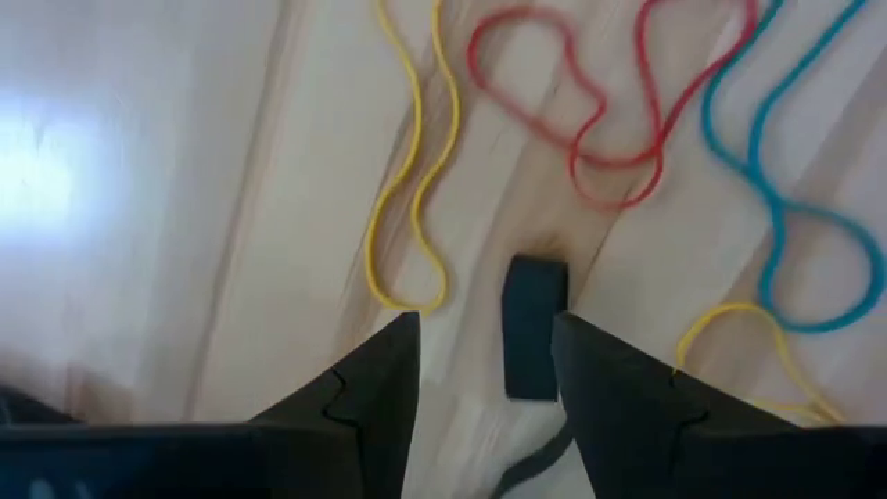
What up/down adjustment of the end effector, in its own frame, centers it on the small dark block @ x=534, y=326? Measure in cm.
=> The up/down move of the end effector in its own frame that lines it up with the small dark block @ x=534, y=326 is 2.5 cm down.
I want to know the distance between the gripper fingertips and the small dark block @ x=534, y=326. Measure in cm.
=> Around 5.8 cm to the small dark block @ x=534, y=326.
